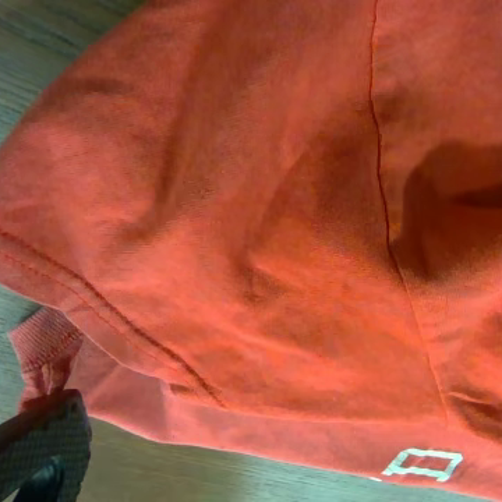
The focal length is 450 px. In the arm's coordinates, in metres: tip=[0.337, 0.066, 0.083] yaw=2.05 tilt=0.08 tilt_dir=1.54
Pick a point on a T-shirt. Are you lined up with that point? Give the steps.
T-shirt: at (346, 229)
Going straight down, the gripper lands at: (297, 254)
Offset right in the image ≈ 0.017 m
Offset up in the image ≈ 0.009 m
Image right, in the arm's axes = (cos(yaw), sin(yaw)) = (cos(2.05), sin(2.05)) = (-0.461, 0.887)
Image up, in the arm's axes = (-sin(yaw), cos(yaw)) = (-0.887, -0.461)
Move = offset right × image right + offset up × image up = 0.017 × (-0.461, 0.887) + 0.009 × (-0.887, -0.461) = (-0.016, 0.011) m
Goal = tip + move = (0.337, 0.066) + (-0.016, 0.011) = (0.321, 0.077) m
Distance to move = √((-0.016)² + 0.011²) = 0.019 m
Lined up (within 0.02 m)? 0.019 < 0.02, so yes
